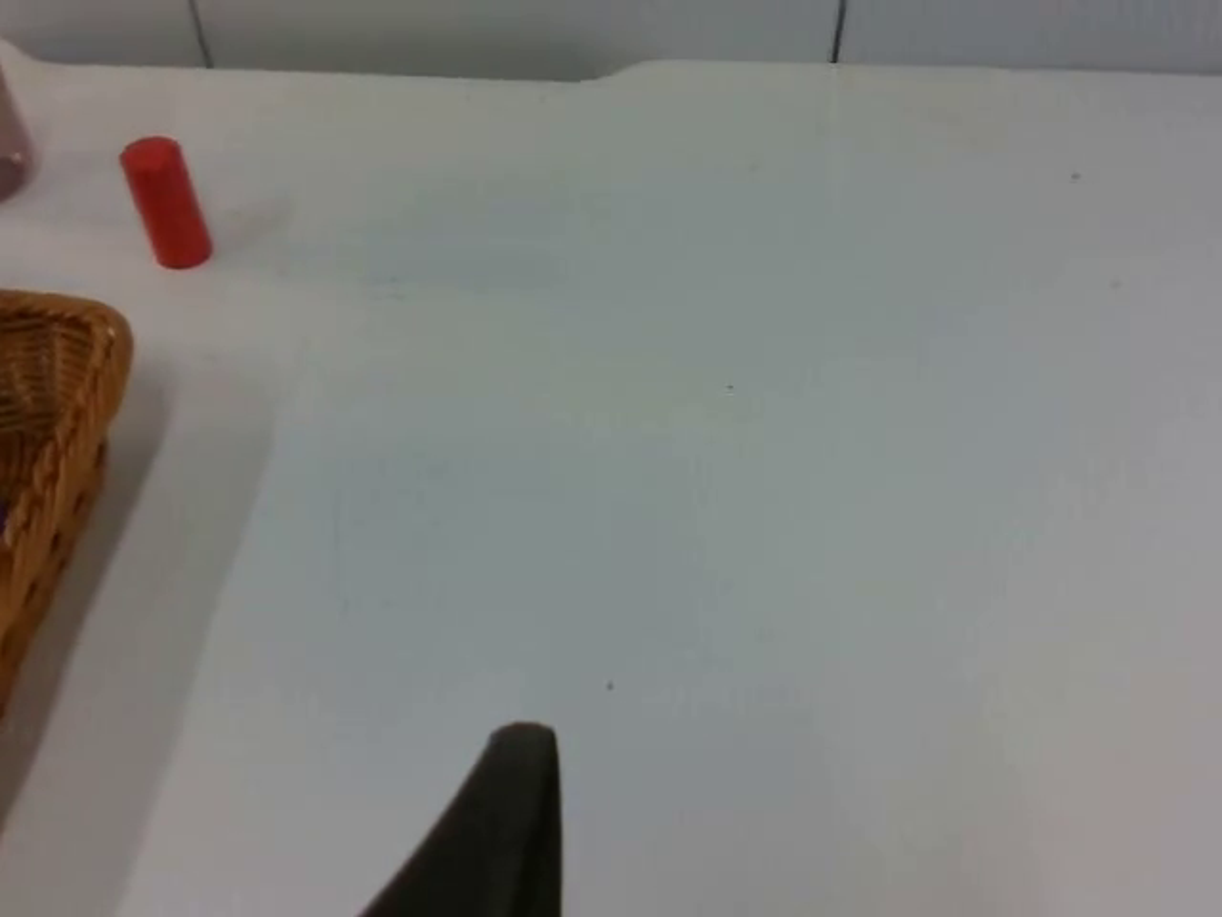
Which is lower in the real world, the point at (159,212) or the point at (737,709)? point at (737,709)
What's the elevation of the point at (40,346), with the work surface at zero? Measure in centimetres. 4.6
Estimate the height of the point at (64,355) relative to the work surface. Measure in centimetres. 4.4
